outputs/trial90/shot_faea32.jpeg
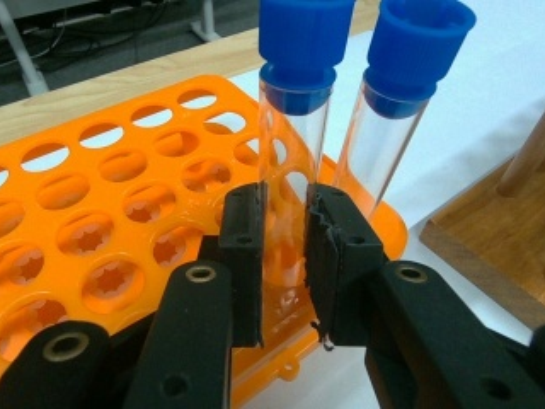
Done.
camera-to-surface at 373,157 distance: 3.5 inches.
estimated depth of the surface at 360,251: 2.9 inches.
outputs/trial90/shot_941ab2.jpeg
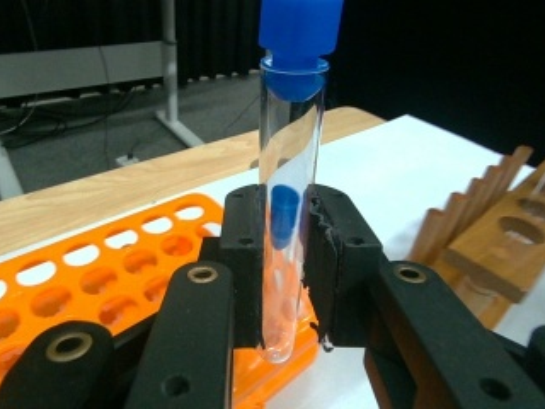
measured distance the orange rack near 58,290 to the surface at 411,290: 6.5 inches.
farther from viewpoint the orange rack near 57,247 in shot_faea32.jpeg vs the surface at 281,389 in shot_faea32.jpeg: The surface at 281,389 in shot_faea32.jpeg.
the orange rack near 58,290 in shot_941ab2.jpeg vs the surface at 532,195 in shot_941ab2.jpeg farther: The surface at 532,195 in shot_941ab2.jpeg.
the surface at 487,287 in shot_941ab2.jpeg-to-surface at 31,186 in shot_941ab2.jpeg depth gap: 44.3 inches.
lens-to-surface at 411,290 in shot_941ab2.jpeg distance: 2.7 inches.
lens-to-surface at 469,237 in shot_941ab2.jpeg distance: 7.2 inches.
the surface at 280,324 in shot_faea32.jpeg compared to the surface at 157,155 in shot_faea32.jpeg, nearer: The surface at 280,324 in shot_faea32.jpeg.
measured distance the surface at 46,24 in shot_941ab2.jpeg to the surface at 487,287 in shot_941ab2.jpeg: 75.0 inches.
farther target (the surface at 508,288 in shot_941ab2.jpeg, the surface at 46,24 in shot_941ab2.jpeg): The surface at 46,24 in shot_941ab2.jpeg.
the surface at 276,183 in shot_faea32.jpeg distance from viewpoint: 2.9 inches.
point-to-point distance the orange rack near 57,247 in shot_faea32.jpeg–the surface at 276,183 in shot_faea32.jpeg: 3.1 inches.
